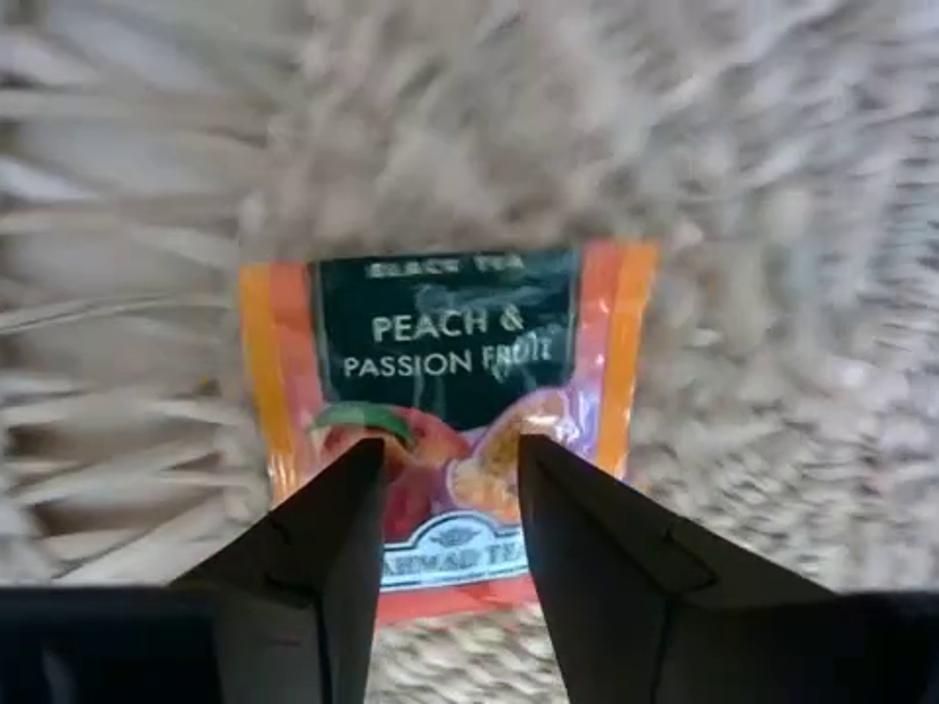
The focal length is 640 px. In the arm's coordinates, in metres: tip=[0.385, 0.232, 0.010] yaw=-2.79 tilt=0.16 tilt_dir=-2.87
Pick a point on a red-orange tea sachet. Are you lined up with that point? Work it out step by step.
Red-orange tea sachet: at (445, 333)
Where the gripper would land: (457, 468)
Gap right in the picture ≈ -0.003 m
Gap up in the picture ≈ 0.024 m
Picture right, in the arm's axes = (cos(yaw), sin(yaw)) = (cos(-2.79), sin(-2.79)) = (-0.939, -0.344)
Picture up, in the arm's axes = (-sin(yaw), cos(yaw)) = (0.344, -0.939)
Move = gap right * picture right + gap up * picture up = -0.003 * (-0.939, -0.344) + 0.024 * (0.344, -0.939) = (0.011, -0.022) m
Target = tip + move = (0.385, 0.232) + (0.011, -0.022) = (0.396, 0.210) m
Distance to move = sqrt(0.011^2 + (-0.022)^2) = 0.025 m
Lined up (within 0.02 m)? 0.025 >= 0.02, so no
